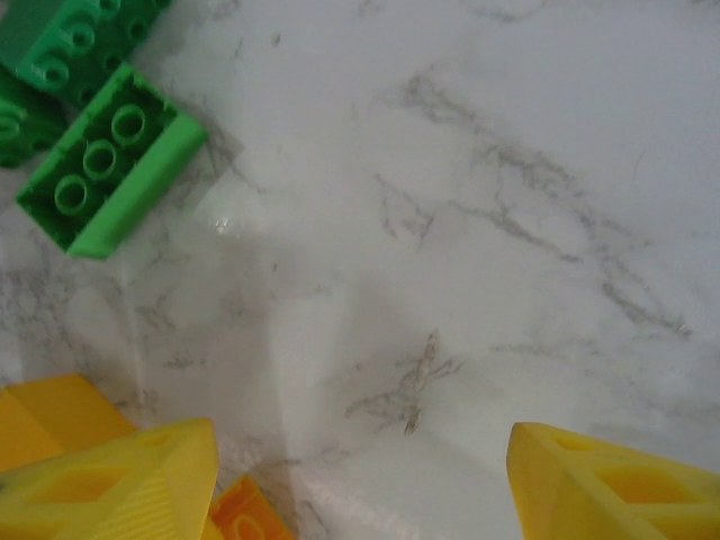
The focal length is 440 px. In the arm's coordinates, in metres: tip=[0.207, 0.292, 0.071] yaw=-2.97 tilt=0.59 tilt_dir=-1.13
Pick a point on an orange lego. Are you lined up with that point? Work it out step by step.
Orange lego: at (248, 512)
Spot straight below the gripper: (393, 403)
Error right in the picture ≈ -0.047 m
Error up in the picture ≈ -0.035 m
Picture right, in the arm's axes = (cos(yaw), sin(yaw)) = (cos(-2.97), sin(-2.97)) = (-0.985, -0.171)
Picture up, in the arm's axes = (-sin(yaw), cos(yaw)) = (0.171, -0.985)
Move = error right * picture right + error up * picture up = -0.047 * (-0.985, -0.171) + (-0.035) * (0.171, -0.985) = (0.040, 0.043) m
Target = tip + move = (0.207, 0.292) + (0.040, 0.043) = (0.247, 0.335) m
Length of the move = sqrt(0.040^2 + 0.043^2) = 0.059 m
Lined up (within 0.02 m)? 0.059 >= 0.02, so no
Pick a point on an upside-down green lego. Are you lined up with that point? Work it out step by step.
Upside-down green lego: at (113, 158)
Spot straight below the gripper: (393, 403)
Error right in the picture ≈ -0.099 m
Error up in the picture ≈ 0.086 m
Picture right, in the arm's axes = (cos(yaw), sin(yaw)) = (cos(-2.97), sin(-2.97)) = (-0.985, -0.171)
Picture up, in the arm's axes = (-sin(yaw), cos(yaw)) = (0.171, -0.985)
Move = error right * picture right + error up * picture up = -0.099 * (-0.985, -0.171) + 0.086 * (0.171, -0.985) = (0.112, -0.068) m
Target = tip + move = (0.207, 0.292) + (0.112, -0.068) = (0.319, 0.224) m
Length of the move = sqrt(0.112^2 + (-0.068)^2) = 0.131 m
Lined up (within 0.02 m)? 0.131 >= 0.02, so no
